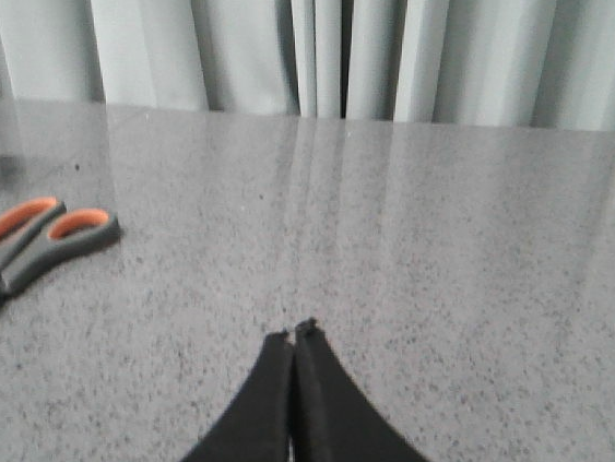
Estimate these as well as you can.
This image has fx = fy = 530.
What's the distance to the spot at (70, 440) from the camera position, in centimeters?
Roughly 20.0 cm.
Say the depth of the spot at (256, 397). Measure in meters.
Roughly 0.085 m.
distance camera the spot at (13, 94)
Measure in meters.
Roughly 0.674 m.
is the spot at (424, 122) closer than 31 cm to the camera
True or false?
False.
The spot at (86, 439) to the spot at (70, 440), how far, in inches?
Roughly 0.2 in.
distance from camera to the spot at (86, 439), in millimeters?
Roughly 201 mm.
